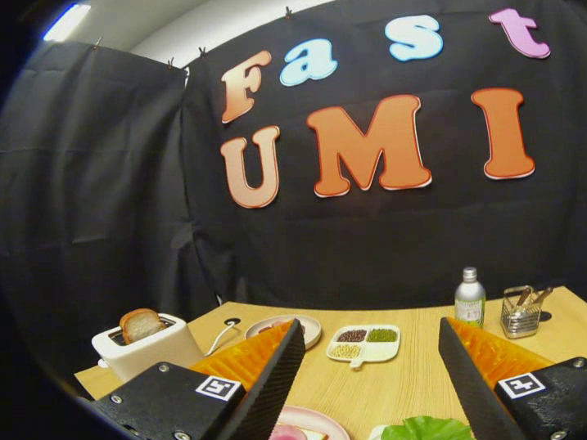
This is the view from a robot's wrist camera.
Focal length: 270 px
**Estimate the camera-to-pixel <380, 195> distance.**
Approximately 785 mm.

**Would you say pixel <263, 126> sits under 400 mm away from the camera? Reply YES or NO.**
NO.

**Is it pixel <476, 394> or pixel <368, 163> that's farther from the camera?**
Pixel <368, 163>.

